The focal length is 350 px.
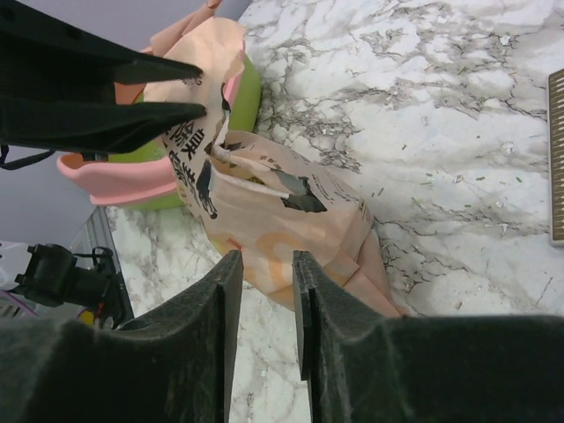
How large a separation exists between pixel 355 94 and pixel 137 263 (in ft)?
1.495

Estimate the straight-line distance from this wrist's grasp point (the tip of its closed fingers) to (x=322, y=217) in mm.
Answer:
83

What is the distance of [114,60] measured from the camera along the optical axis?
21.9 centimetres

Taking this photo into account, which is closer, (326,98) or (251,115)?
(326,98)

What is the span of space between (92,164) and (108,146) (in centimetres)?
30.9

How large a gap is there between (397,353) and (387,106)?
1.304 feet

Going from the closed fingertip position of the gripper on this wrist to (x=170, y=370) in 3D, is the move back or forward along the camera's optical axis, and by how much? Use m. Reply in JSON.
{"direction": "back", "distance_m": 0.097}

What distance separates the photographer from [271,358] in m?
0.354

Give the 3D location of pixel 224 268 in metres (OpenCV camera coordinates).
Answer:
(-0.020, 0.019, 0.118)

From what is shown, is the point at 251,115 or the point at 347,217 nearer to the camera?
the point at 347,217

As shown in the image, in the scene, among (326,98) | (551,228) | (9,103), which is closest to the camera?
(9,103)

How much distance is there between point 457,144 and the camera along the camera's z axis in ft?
1.044

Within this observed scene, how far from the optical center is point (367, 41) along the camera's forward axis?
1.502ft

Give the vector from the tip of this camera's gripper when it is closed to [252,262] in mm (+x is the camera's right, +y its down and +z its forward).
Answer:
(-15, 17, 99)

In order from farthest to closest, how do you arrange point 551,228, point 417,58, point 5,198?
point 5,198 > point 417,58 > point 551,228

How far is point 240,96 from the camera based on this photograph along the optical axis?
1.615 feet

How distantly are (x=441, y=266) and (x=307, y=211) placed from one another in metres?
0.140

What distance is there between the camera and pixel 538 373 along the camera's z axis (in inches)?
1.22

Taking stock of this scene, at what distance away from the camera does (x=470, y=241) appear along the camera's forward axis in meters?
0.279

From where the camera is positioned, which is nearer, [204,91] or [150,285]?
[204,91]

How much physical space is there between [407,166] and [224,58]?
20.2cm

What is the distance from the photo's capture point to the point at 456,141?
0.321 metres

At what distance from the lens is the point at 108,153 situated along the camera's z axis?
0.262 meters

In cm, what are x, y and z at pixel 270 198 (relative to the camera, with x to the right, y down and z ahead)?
(-0.8, -0.9, 21.5)

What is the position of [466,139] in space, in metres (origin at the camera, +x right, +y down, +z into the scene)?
(0.167, -0.067, 0.315)

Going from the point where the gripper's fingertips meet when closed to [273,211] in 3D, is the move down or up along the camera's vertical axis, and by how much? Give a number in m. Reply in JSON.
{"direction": "up", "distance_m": 0.020}

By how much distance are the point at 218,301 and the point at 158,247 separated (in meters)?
0.533
